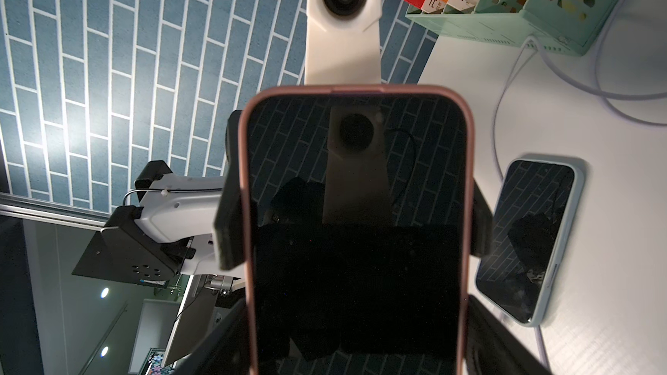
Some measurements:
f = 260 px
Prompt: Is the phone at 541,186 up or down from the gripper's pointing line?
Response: Shift down.

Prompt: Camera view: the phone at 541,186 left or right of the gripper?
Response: Hmm, right.

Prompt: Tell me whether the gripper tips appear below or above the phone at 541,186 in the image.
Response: In the image, the gripper tips are below the phone at 541,186.

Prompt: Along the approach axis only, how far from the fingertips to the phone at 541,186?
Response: Looks like 0.158 metres.

